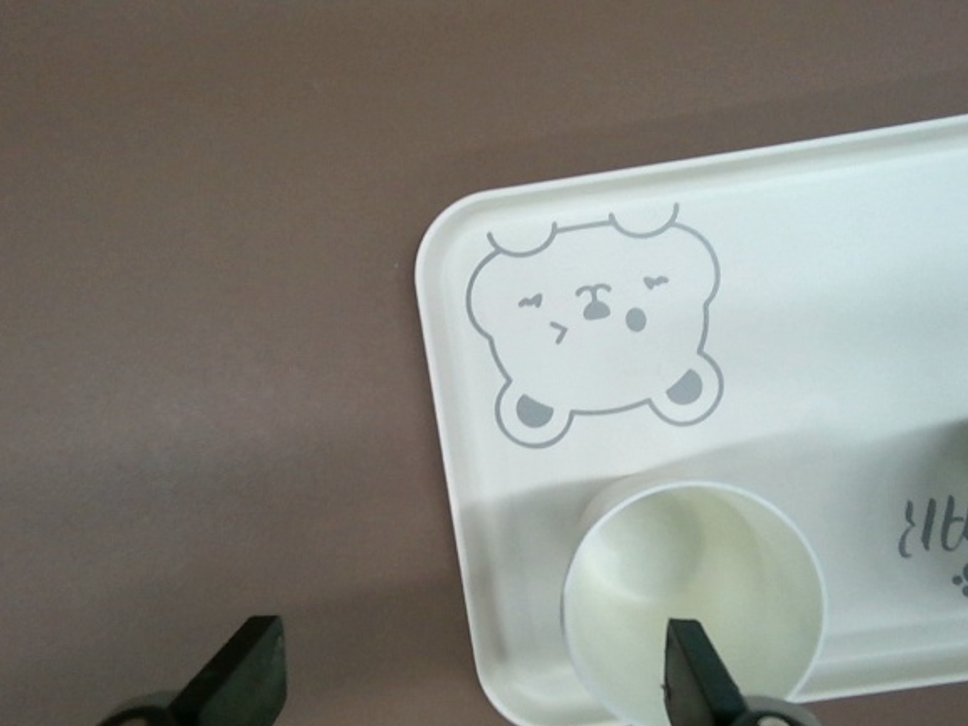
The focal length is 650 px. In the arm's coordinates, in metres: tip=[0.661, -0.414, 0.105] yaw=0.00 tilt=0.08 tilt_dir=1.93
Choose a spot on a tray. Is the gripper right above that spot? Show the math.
Tray: pixel (804, 322)
Where the gripper would land: (498, 554)
Offset right in the picture ≈ 0.127 m
Offset up in the picture ≈ 0.094 m
Picture right, in the arm's axes = (cos(yaw), sin(yaw)) = (cos(0.00), sin(0.00)) = (1.000, 0.000)
Picture up, in the arm's axes = (-sin(yaw), cos(yaw)) = (0.000, 1.000)
Move = offset right × picture right + offset up × picture up = 0.127 × (1.000, 0.000) + 0.094 × (0.000, 1.000) = (0.127, 0.094) m
Target = tip + move = (0.661, -0.414) + (0.127, 0.094) = (0.788, -0.320) m
Distance to move = √(0.127² + 0.094²) = 0.158 m
Lined up (within 0.02 m)? 0.158 ≥ 0.02, so no
